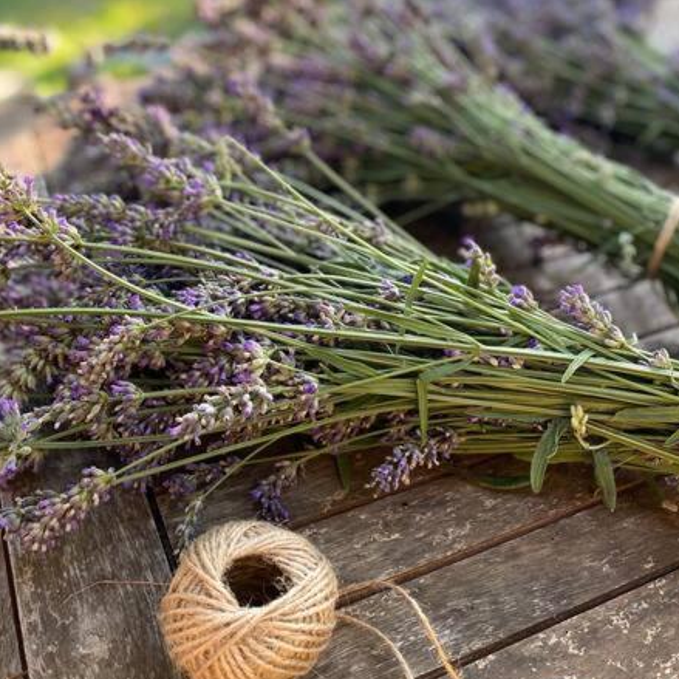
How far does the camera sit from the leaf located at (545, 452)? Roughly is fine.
Around 64 centimeters.
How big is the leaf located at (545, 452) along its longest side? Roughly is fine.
3 centimeters or so.
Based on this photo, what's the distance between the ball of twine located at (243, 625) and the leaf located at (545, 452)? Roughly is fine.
Around 15 centimeters.
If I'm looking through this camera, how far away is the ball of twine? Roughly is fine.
It's about 57 centimeters away.
